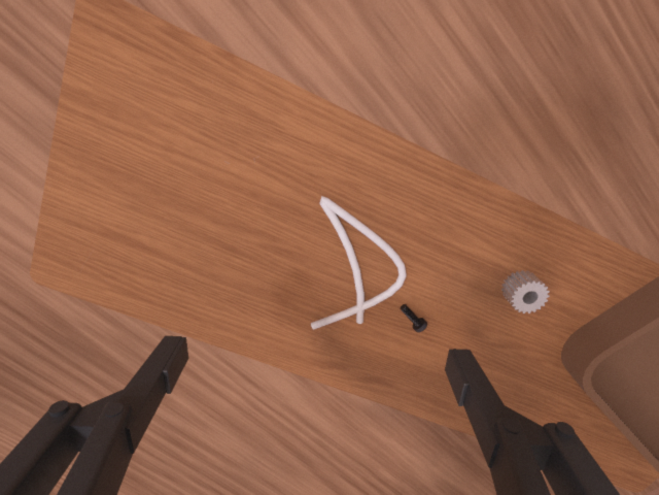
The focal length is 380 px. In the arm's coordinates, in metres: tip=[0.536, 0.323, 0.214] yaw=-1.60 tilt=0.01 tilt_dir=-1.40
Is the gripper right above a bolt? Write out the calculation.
Bolt: at (414, 319)
Going straight down, the gripper lands at: (321, 226)
Error right in the image ≈ 0.073 m
Error up in the image ≈ -0.067 m
Image right, in the arm's axes = (cos(yaw), sin(yaw)) = (cos(-1.60), sin(-1.60)) = (-0.029, -1.000)
Image up, in the arm's axes = (-sin(yaw), cos(yaw)) = (1.000, -0.029)
Move = error right × image right + error up × image up = 0.073 × (-0.029, -1.000) + (-0.067) × (1.000, -0.029) = (-0.069, -0.071) m
New position = tip + move = (0.536, 0.323) + (-0.069, -0.071) = (0.467, 0.252) m
Distance to move = √((-0.069)² + (-0.071)²) = 0.099 m
Lined up (within 0.02 m)? 0.099 ≥ 0.02, so no
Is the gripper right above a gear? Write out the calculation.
Gear: at (521, 287)
Going straight down, the gripper lands at: (321, 226)
Error right in the image ≈ 0.142 m
Error up in the image ≈ -0.032 m
Image right, in the arm's axes = (cos(yaw), sin(yaw)) = (cos(-1.60), sin(-1.60)) = (-0.029, -1.000)
Image up, in the arm's axes = (-sin(yaw), cos(yaw)) = (1.000, -0.029)
Move = error right × image right + error up × image up = 0.142 × (-0.029, -1.000) + (-0.032) × (1.000, -0.029) = (-0.036, -0.141) m
New position = tip + move = (0.536, 0.323) + (-0.036, -0.141) = (0.500, 0.182) m
Distance to move = √((-0.036)² + (-0.141)²) = 0.146 m
Lined up (within 0.02 m)? 0.146 ≥ 0.02, so no
